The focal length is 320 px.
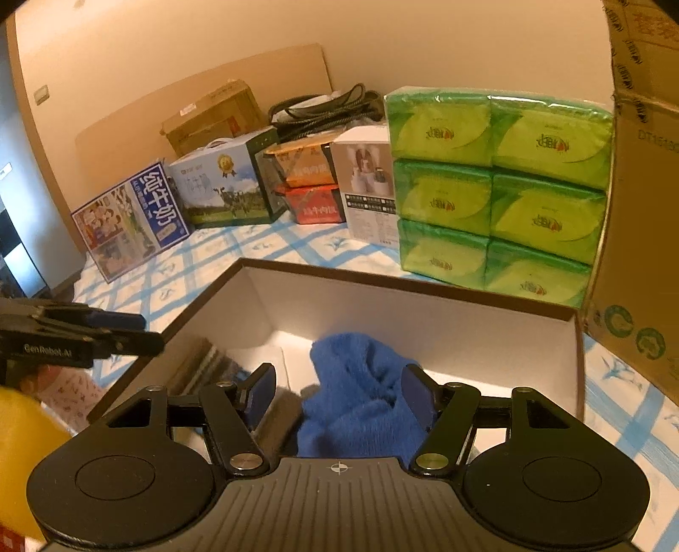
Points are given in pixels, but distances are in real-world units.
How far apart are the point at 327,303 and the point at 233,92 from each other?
1.25m

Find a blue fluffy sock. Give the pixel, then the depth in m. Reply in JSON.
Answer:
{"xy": [360, 395], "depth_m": 0.207}

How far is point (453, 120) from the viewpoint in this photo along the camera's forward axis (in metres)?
0.29

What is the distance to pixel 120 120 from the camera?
105.0cm

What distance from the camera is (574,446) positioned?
0.183 feet

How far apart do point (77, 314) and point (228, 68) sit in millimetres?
1498

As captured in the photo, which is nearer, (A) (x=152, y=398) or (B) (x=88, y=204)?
(A) (x=152, y=398)

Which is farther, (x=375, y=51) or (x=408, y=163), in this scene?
(x=375, y=51)

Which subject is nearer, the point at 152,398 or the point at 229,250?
the point at 152,398

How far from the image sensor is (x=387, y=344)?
12.35 inches

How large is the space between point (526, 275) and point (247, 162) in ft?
1.86

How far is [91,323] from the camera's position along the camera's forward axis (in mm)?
212

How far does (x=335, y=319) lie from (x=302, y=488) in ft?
0.91

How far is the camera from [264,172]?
64.7cm

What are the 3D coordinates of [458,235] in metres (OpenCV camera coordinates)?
(0.147, -0.071, 0.368)

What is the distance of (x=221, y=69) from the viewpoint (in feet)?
3.82

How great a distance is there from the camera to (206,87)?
1171mm

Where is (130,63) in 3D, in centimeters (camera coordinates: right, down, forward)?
(-99.8, -109.0, 95.8)
